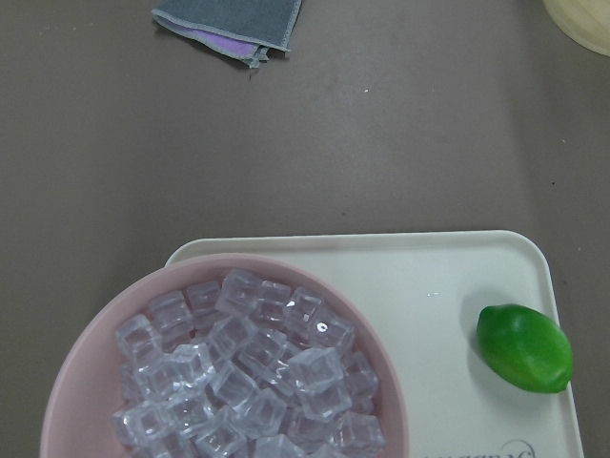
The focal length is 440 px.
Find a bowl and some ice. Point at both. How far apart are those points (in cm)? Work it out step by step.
Bowl: pixel (86, 395), depth: about 26.5 cm
Ice: pixel (240, 291), depth: about 28.0 cm
Difference across the image: about 10.9 cm
Depth difference = 28.0 - 26.5 = 1.5 cm
Total distance = sqrt(difference across the image^2 + depth difference^2) = sqrt(10.9^2 + 1.5^2) = 11.0 cm
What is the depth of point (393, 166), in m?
0.39
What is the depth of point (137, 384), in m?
0.28
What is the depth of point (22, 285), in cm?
36.2
